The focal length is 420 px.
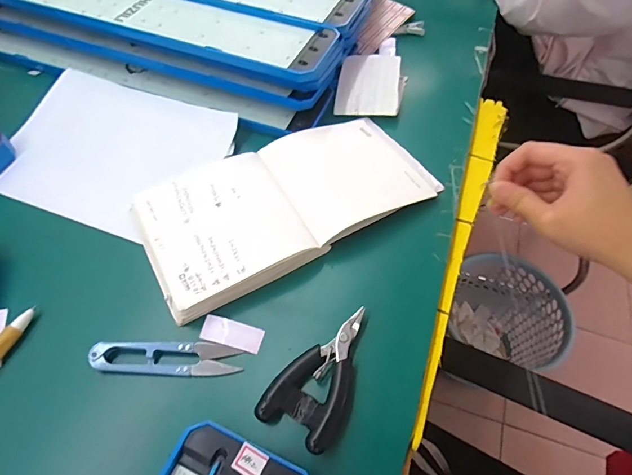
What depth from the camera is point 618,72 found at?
686 mm

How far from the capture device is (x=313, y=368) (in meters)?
0.279

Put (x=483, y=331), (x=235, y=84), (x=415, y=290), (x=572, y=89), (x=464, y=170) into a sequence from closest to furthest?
1. (x=415, y=290)
2. (x=464, y=170)
3. (x=235, y=84)
4. (x=572, y=89)
5. (x=483, y=331)

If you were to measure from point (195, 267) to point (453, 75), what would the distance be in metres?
0.366

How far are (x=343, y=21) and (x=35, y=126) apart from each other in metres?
0.335

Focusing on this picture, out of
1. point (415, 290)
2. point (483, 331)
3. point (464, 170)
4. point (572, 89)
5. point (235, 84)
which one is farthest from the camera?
point (483, 331)

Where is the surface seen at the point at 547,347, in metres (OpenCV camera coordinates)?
(0.589, 0.278, 1.061)

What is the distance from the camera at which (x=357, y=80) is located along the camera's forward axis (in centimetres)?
44.8

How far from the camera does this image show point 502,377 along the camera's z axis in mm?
415

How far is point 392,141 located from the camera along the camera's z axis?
1.337 feet

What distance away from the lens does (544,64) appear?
694mm

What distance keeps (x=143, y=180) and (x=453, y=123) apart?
0.309 m

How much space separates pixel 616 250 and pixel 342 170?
21.6cm

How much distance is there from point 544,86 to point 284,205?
615 mm

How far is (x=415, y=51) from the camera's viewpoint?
509 mm

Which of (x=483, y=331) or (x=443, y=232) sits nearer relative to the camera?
(x=443, y=232)

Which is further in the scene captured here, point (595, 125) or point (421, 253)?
point (595, 125)

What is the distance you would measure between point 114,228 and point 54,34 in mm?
270

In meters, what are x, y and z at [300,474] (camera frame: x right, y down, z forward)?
(-0.009, 0.139, 0.245)

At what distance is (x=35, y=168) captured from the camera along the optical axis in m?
0.397

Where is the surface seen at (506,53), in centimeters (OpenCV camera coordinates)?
(32.6, -31.4, 71.5)

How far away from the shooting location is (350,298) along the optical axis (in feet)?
1.047

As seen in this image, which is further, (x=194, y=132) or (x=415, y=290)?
(x=194, y=132)
